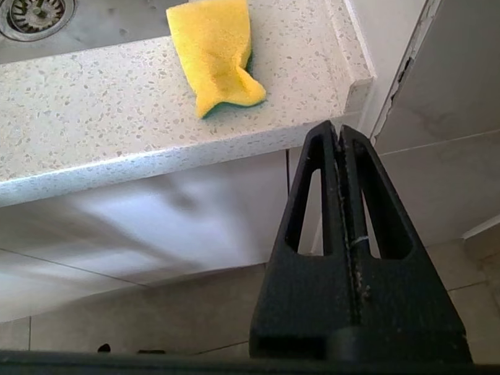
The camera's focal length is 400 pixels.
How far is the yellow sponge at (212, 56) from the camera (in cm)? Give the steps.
True size ≈ 5.0 cm
Endpoints: (180, 63), (252, 48)
Size in pixels = √((252 − 180)² + (63 − 48)²) = 74 px
Distance from the camera = focal length × true size ÷ size in pixels = 400 × 5.0 ÷ 74 = 27.0 cm
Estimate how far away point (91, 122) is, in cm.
26.5
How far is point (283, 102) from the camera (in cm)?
27.0
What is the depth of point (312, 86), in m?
0.274
